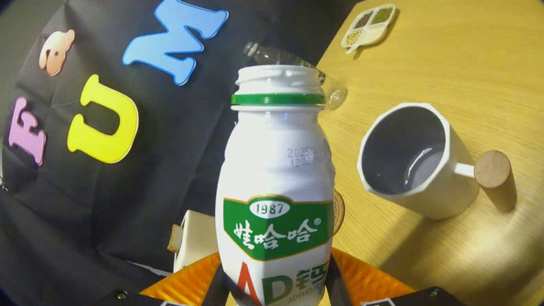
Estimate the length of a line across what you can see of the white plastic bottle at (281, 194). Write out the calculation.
True span ≈ 4.9 cm
Endpoints: (216, 194), (334, 194)
Span in pixels = 334 − 216 = 118 px
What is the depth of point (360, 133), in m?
0.335
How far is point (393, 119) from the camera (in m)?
0.138
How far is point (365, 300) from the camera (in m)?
0.074
